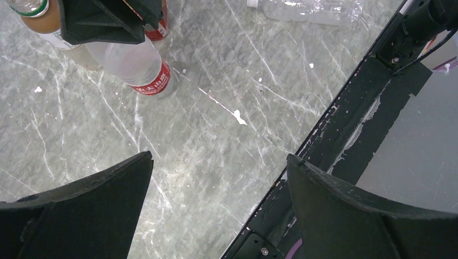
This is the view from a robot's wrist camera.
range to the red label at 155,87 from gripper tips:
23.7 centimeters
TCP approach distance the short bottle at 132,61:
15.1 centimeters
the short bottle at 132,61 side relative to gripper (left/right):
Left
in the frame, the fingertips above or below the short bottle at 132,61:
Below
